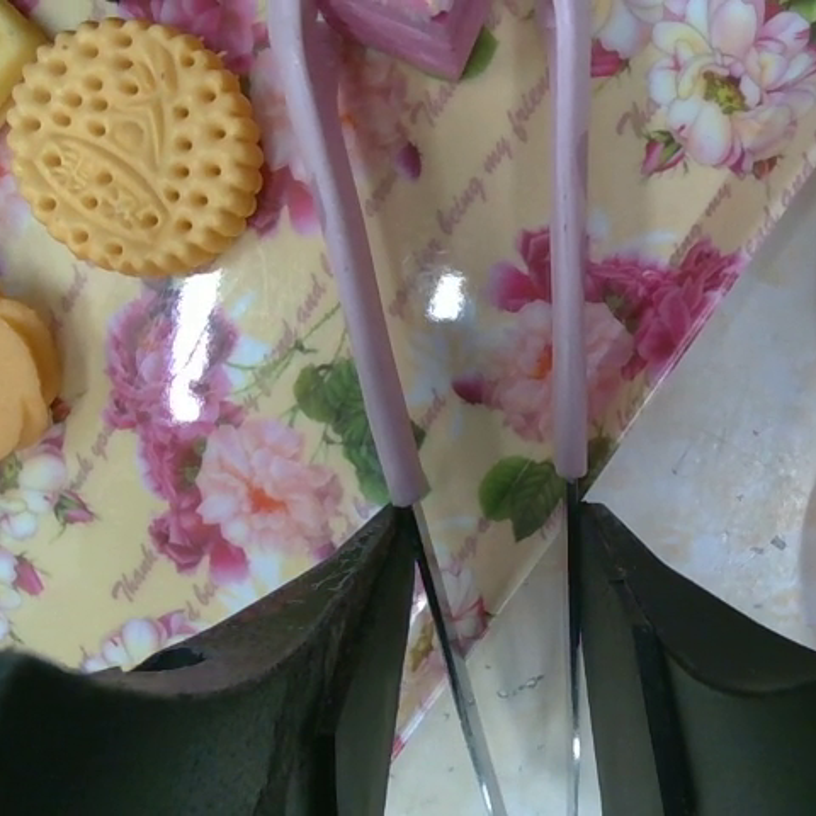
If the pink cake block seen at [424, 33] and the orange round biscuit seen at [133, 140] were packed in a box in reverse order from how the photo shows them, which side would the pink cake block seen at [424, 33] be on, right or left?
Left
If this photo were mirrored left-to-right, would the pink cake block seen at [424, 33] appear on the left or right of the orange round biscuit?
Left
Would the floral-print rectangular tray seen at [199, 480] appear on the left or right if this photo were shown mirrored?
Right
The floral-print rectangular tray seen at [199, 480] lands on which side, right or left, if the image is flipped side-to-side?
Right
